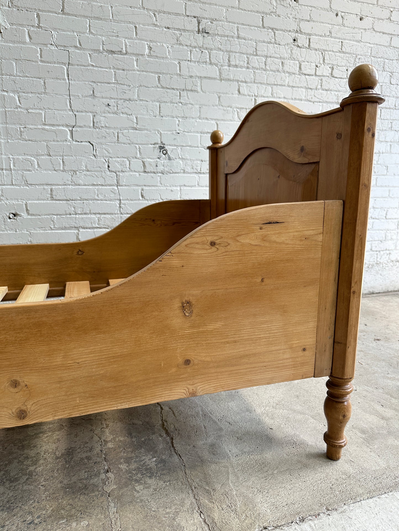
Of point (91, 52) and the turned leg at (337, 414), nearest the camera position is the turned leg at (337, 414).
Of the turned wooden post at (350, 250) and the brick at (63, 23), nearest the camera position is the turned wooden post.
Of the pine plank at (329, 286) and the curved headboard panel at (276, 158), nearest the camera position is the pine plank.
